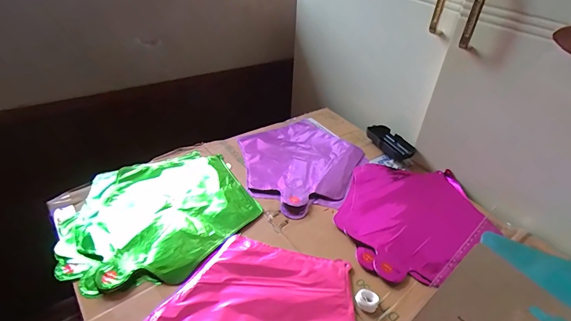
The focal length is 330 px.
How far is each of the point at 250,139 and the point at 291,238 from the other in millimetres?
267

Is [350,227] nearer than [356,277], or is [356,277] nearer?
[356,277]

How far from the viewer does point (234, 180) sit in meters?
0.556

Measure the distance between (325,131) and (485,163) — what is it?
320 millimetres

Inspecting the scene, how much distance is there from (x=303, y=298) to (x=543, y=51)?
571 mm

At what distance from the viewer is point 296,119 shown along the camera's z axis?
756 millimetres

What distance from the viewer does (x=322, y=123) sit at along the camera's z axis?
0.750 meters

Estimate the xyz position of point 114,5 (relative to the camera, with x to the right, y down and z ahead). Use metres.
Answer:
(-0.347, -0.316, 0.696)

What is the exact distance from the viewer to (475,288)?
20.0cm

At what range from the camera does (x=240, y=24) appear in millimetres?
1009

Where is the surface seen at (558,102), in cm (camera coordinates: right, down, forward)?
(49.1, -10.5, 56.7)

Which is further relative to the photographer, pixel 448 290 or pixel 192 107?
pixel 192 107

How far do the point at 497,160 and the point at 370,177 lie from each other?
255 millimetres

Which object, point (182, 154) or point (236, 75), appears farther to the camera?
point (236, 75)

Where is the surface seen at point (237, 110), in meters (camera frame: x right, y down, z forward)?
(-0.150, -0.158, 1.041)

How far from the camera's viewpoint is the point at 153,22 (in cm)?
84.7

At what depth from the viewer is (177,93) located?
0.935 metres

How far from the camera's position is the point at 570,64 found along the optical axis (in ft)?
1.783

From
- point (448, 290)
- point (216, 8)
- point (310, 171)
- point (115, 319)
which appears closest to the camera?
point (448, 290)

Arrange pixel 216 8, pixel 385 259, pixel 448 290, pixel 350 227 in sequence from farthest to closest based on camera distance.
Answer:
pixel 216 8, pixel 350 227, pixel 385 259, pixel 448 290

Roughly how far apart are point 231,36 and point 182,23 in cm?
16.5

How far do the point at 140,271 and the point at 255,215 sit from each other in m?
0.168

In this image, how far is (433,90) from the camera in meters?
0.578
